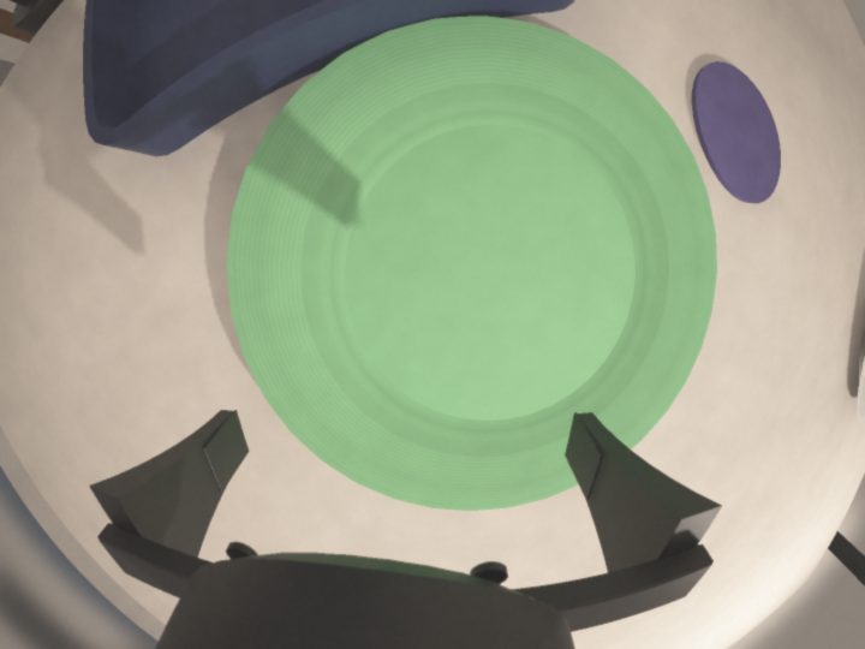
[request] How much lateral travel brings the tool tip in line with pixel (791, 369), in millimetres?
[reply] right by 297 millimetres
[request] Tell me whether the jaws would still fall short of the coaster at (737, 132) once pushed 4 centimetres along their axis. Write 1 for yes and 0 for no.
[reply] 1
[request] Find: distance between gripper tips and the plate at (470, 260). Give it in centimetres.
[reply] 7.8 centimetres
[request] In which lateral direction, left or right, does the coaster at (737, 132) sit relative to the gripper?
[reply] right
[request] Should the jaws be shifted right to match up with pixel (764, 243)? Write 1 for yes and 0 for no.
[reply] 1
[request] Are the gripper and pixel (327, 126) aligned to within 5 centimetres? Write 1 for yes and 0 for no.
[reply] 0
